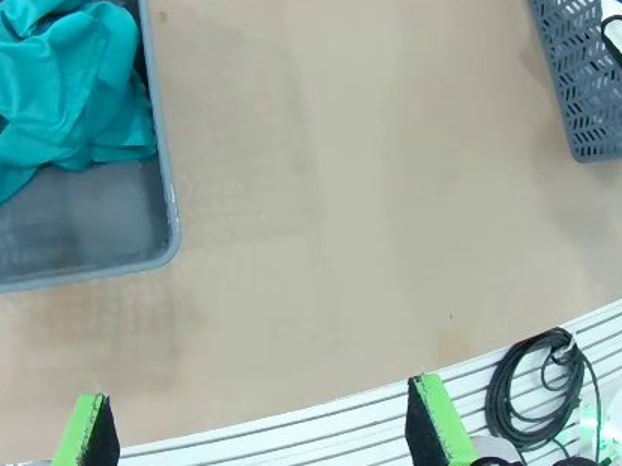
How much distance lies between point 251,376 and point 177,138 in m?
0.237

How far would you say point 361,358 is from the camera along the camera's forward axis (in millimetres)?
527

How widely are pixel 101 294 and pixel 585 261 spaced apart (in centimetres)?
53.6

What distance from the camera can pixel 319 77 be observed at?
52.1 cm

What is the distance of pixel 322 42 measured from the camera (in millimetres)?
523

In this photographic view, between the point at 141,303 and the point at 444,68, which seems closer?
the point at 141,303

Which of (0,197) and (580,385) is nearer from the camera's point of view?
(0,197)

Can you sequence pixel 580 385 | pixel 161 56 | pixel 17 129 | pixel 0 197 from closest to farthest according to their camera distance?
pixel 17 129
pixel 0 197
pixel 161 56
pixel 580 385

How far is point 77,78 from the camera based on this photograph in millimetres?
373

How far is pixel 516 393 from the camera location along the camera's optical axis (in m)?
0.725

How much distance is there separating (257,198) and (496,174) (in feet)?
0.857

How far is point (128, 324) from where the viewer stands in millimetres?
478

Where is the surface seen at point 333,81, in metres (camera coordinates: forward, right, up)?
(0.524, 0.024, 0.150)

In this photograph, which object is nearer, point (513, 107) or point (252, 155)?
point (252, 155)

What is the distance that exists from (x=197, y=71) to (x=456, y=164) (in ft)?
0.918

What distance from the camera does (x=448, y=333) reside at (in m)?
0.549

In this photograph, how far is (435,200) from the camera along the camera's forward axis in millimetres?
546

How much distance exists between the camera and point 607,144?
52.1cm

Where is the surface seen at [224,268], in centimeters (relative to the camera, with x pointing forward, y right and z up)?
(49.9, -8.0, -3.4)

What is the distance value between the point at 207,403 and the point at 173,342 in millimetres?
69

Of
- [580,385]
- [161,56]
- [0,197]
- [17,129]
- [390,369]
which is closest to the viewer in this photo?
[17,129]

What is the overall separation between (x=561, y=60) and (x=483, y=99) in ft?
0.375

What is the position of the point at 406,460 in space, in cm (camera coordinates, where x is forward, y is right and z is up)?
(69.2, 13.7, -31.0)
